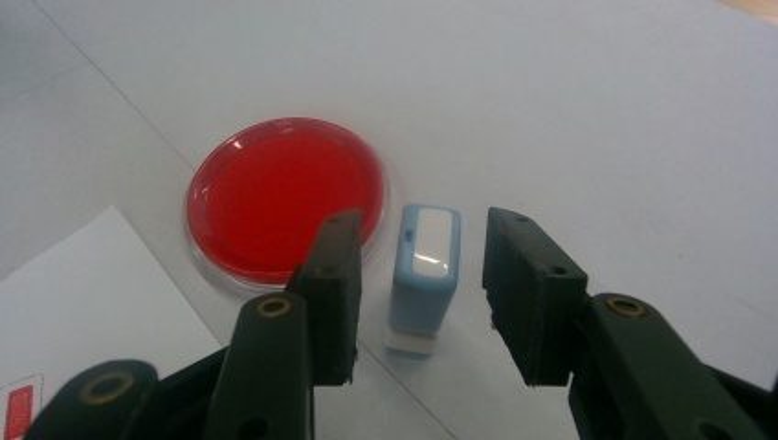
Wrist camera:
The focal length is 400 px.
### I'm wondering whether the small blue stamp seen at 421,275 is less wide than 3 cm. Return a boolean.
True

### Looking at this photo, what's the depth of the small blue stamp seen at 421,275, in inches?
3.5

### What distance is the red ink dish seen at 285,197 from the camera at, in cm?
15.5

